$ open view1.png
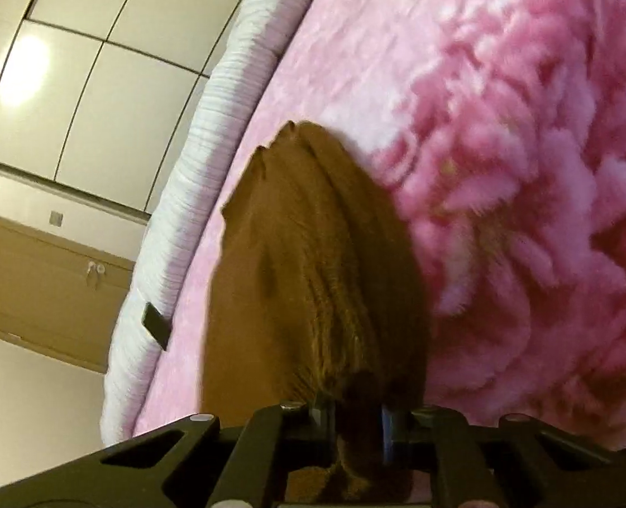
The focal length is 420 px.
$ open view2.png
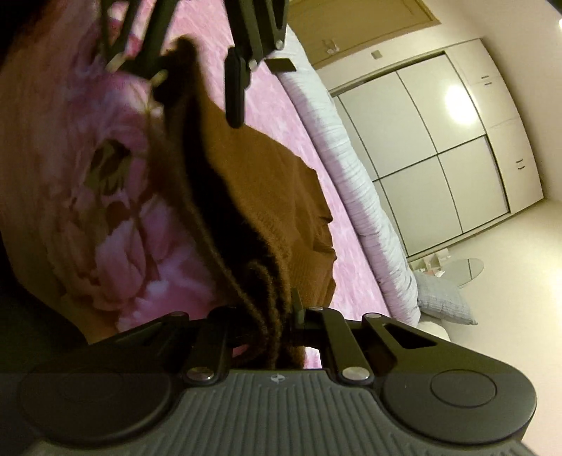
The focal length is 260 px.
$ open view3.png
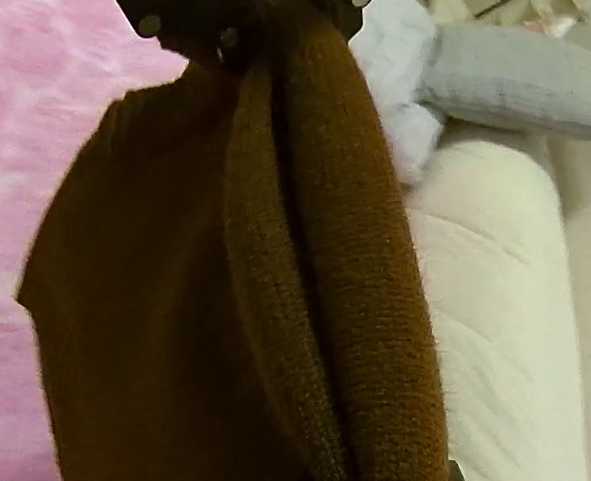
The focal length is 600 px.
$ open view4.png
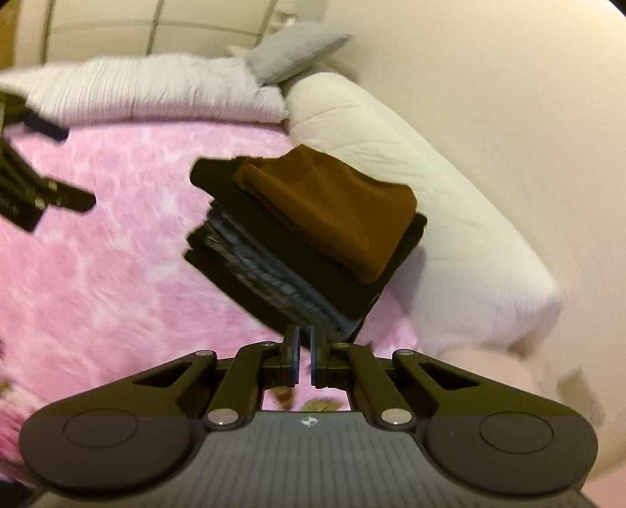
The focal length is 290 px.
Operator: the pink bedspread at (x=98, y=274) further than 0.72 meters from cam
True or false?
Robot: False
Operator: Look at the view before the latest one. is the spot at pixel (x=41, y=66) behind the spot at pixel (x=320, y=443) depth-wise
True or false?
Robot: True
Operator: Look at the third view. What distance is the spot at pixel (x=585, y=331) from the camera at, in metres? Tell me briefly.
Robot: About 0.86 meters.
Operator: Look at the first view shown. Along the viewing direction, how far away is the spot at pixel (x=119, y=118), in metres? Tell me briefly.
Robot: Roughly 2.08 meters from the viewpoint.
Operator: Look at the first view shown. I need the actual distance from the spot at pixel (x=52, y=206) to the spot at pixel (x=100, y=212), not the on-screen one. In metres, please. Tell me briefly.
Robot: Approximately 0.33 meters.
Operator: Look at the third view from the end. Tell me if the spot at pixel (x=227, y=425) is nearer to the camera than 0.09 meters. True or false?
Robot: True
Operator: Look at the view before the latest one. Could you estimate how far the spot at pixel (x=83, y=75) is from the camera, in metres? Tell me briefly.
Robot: Estimated at 0.70 meters.
